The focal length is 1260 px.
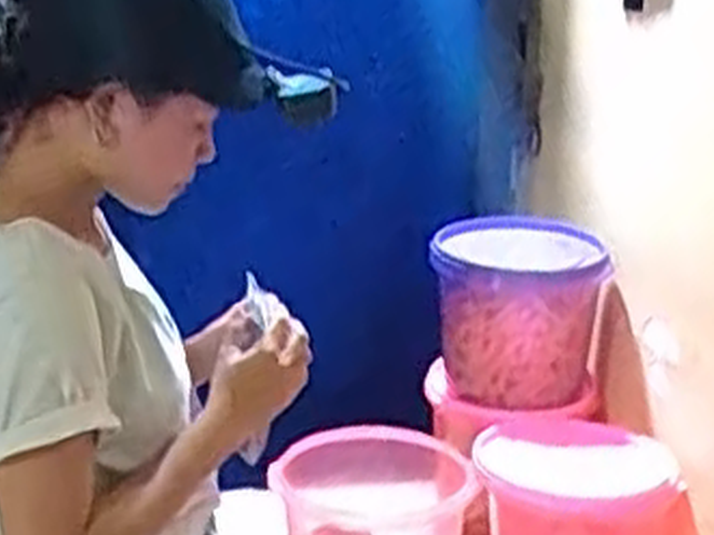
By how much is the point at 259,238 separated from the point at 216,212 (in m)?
0.070

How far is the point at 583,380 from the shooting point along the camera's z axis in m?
1.526

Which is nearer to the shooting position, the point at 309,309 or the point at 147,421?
the point at 147,421

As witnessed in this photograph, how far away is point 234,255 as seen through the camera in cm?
125.5

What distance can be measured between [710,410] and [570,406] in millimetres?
195

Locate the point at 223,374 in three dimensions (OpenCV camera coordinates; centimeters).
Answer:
(-12.2, 9.7, 115.0)

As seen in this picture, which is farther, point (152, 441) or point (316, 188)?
point (316, 188)

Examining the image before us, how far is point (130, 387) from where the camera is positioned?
3.431 feet

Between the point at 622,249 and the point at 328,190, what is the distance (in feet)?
1.442

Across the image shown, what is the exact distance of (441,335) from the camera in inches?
60.89

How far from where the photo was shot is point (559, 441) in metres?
1.412

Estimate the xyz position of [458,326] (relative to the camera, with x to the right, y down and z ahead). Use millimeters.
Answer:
(119, 70, 1490)

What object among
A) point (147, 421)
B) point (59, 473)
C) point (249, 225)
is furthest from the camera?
point (249, 225)

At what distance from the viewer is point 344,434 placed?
1.430 meters

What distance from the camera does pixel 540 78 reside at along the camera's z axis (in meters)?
1.824

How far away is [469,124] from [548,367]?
1.382 feet

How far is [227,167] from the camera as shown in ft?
3.707

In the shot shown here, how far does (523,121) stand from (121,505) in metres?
0.985

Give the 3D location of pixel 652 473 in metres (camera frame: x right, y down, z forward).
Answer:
(0.316, 0.220, 1.354)

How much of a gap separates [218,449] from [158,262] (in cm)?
21.3

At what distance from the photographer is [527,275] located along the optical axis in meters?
1.447

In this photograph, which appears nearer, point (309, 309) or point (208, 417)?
point (208, 417)

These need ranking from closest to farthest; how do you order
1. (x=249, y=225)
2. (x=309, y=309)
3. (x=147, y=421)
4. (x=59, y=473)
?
(x=59, y=473), (x=147, y=421), (x=249, y=225), (x=309, y=309)
